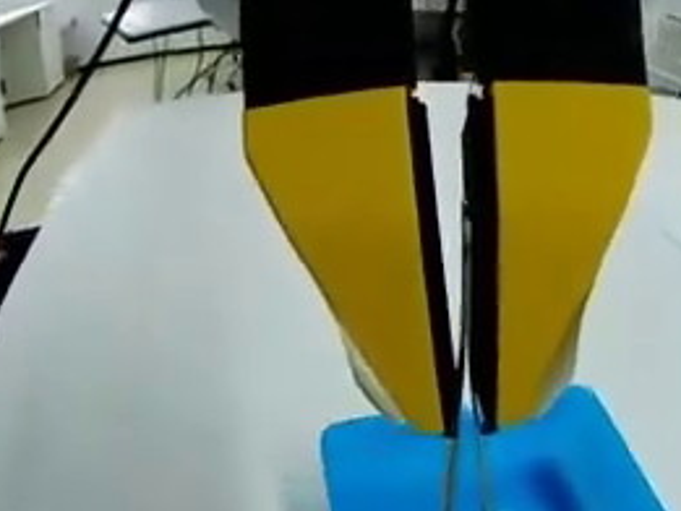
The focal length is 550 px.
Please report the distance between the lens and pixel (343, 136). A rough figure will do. 7 cm
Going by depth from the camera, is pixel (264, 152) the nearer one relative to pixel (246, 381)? Yes
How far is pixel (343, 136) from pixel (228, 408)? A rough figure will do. 25 cm
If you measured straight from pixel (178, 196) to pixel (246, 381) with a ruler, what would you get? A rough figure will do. 26 cm
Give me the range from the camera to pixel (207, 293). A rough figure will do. 38 cm
